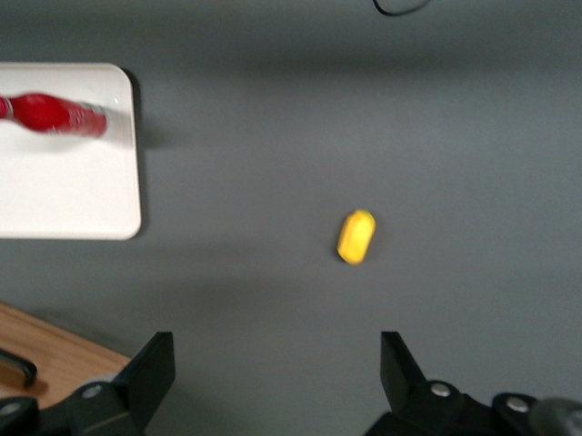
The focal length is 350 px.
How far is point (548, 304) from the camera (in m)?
0.59
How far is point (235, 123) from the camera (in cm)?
53.5
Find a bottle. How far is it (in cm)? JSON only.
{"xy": [45, 113], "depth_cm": 40.1}
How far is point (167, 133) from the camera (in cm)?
53.8
